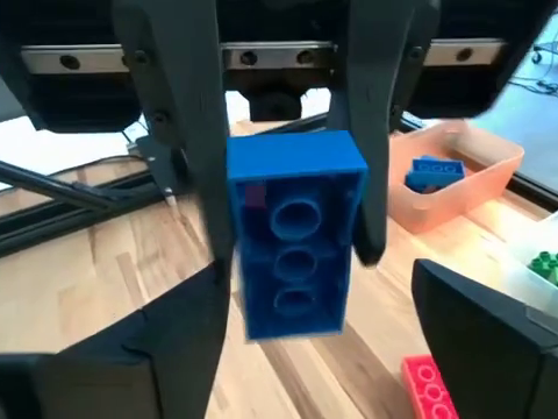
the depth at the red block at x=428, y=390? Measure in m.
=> 0.299 metres
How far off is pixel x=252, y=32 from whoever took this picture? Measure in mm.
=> 122 millimetres
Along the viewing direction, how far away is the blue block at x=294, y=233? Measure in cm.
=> 10.4 centimetres
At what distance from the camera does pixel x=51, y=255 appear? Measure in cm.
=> 50.3 centimetres
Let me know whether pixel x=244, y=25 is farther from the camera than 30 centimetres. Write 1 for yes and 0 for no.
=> 0
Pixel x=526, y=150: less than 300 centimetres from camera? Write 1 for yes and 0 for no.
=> 1
